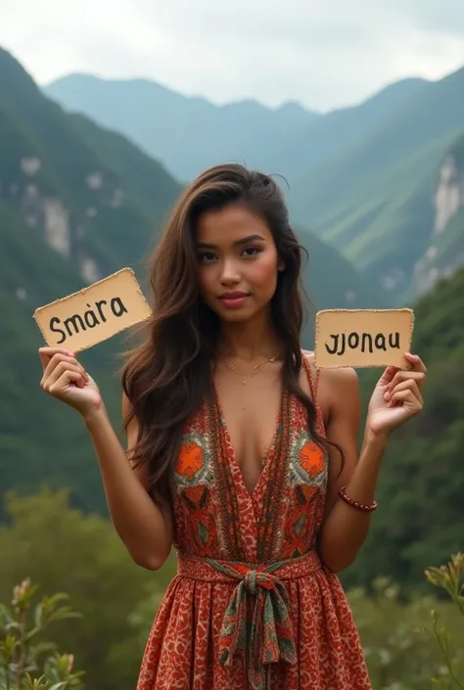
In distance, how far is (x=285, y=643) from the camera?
3.21m

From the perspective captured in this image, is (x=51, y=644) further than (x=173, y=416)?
Yes

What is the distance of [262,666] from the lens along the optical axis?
126 inches

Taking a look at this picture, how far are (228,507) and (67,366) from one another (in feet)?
1.81

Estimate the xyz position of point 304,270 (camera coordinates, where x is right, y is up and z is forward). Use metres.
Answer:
(0.21, 0.22, 3.60)

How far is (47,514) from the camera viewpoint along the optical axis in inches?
1452

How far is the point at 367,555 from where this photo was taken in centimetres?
4238

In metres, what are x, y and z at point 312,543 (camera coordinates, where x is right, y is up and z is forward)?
(0.22, -0.54, 3.36)

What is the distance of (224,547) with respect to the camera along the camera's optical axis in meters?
3.24

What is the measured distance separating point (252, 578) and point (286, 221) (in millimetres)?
988

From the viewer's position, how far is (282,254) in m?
3.46

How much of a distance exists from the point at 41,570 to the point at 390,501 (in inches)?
551

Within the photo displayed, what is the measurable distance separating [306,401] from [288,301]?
0.30 metres

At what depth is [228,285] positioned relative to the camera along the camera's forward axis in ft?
10.8

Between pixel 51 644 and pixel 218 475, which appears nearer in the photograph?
pixel 218 475

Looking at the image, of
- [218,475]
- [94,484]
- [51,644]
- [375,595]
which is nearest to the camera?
[218,475]

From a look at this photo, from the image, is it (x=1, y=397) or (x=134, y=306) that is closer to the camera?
(x=134, y=306)

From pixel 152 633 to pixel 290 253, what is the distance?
1105 millimetres

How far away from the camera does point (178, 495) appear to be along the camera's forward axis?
10.7 feet

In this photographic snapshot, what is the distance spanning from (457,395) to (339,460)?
144 ft

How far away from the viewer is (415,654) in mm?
19438

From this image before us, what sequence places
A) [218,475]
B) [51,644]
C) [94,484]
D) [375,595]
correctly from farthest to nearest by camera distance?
[94,484]
[375,595]
[51,644]
[218,475]

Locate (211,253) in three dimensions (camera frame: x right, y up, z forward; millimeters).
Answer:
(-54, 247, 3334)
